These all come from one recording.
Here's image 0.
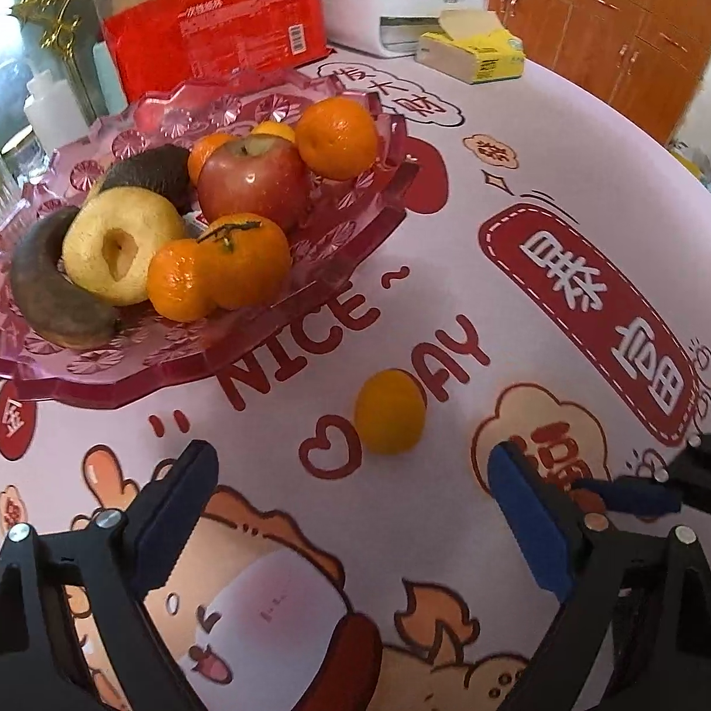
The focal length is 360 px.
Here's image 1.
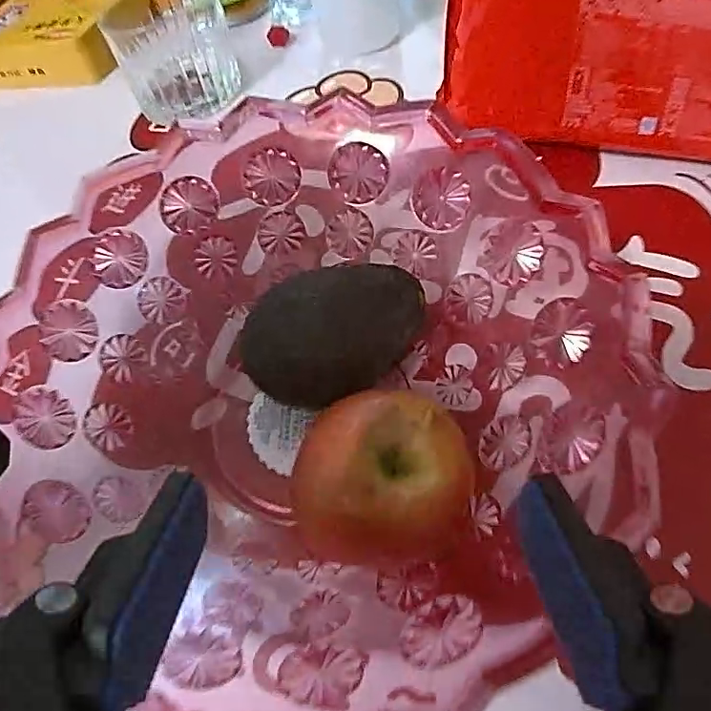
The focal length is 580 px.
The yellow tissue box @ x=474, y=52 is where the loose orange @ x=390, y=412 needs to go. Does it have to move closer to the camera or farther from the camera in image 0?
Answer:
Farther.
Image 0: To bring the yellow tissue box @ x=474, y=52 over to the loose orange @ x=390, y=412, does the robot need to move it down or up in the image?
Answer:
Down.
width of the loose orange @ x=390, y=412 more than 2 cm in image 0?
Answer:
Yep.
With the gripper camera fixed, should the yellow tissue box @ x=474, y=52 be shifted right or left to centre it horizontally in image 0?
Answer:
Left.
